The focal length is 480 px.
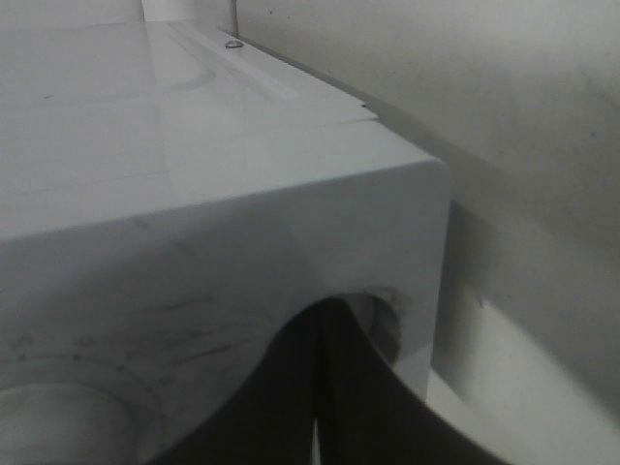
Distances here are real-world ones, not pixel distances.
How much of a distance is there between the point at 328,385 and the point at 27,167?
7.1 cm

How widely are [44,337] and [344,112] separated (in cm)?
8.9

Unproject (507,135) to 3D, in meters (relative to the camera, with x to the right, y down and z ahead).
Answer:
(0.046, -0.018, 0.113)

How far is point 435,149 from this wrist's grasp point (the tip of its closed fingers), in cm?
6.4

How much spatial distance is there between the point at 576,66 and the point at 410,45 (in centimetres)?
5.9

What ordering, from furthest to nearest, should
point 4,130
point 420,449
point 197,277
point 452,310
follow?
point 452,310
point 4,130
point 197,277
point 420,449

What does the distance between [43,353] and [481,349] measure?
0.352 feet

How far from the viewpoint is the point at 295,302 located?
96 millimetres

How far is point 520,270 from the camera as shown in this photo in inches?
4.57

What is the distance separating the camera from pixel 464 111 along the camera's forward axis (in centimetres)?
12.5

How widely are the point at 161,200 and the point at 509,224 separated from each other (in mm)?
81

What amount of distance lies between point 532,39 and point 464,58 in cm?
2.2

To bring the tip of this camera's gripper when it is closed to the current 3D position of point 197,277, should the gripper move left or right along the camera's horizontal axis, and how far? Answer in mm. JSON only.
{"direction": "left", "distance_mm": 20}

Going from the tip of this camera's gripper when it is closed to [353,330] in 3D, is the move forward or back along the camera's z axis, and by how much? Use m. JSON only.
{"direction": "back", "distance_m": 0.022}

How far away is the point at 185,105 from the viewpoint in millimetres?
137

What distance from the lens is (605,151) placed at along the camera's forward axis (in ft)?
0.297

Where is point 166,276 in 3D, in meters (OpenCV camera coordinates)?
(-0.025, 0.011, 0.084)

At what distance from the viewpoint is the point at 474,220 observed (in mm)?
128

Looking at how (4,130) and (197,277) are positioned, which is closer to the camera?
(197,277)

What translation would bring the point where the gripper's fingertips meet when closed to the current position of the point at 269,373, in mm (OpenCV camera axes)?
(-7, -4, -36)

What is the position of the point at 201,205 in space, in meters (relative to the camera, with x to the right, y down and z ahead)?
(-0.018, -0.001, 0.082)

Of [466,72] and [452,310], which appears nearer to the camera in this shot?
[466,72]

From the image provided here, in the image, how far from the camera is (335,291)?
9.9cm

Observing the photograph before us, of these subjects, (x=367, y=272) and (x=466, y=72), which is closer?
(x=367, y=272)

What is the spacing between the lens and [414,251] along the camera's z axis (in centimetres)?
10.4

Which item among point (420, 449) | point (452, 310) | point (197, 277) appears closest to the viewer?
point (420, 449)

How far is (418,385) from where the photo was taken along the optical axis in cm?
12.3
